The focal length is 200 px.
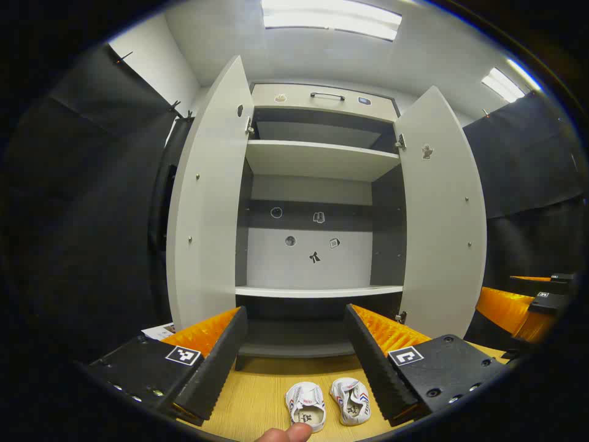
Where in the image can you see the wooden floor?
[248, 399]

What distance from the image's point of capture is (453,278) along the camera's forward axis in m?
0.259

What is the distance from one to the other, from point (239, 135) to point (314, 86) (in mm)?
375

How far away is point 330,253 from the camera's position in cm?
68.5

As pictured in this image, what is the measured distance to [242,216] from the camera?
0.583m

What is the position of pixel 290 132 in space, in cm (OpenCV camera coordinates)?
(-1.8, -37.1, 66.2)

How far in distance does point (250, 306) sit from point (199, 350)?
63.4 centimetres

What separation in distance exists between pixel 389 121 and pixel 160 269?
4.010 feet

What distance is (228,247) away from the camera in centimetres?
41.1

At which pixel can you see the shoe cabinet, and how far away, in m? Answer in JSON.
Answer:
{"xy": [316, 184], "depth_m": 0.704}

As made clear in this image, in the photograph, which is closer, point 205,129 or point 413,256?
point 205,129

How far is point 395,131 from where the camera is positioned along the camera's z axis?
509 mm

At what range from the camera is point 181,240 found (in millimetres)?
217

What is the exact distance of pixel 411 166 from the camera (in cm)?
43.9

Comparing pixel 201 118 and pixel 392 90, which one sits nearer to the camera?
pixel 201 118

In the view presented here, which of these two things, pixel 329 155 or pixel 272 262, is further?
pixel 272 262

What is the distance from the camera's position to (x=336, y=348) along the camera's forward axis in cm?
41.6

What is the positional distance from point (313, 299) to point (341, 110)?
731mm

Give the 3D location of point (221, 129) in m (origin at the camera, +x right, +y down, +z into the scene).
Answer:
(-0.137, -0.191, 0.307)
